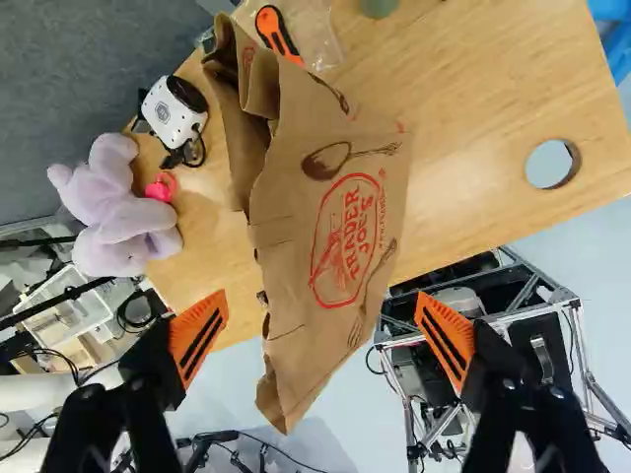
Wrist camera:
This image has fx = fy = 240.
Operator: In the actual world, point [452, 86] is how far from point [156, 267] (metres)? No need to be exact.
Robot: 0.81
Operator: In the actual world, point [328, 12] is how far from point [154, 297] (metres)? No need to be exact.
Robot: 1.18
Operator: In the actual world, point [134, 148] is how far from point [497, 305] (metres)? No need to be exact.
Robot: 1.15
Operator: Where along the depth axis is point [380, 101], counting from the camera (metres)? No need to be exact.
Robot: 0.41
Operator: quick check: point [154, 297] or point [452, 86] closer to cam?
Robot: point [452, 86]
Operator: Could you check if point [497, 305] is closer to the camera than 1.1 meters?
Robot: Yes.
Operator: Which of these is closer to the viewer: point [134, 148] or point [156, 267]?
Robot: point [134, 148]
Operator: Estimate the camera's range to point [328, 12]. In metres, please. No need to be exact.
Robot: 0.38
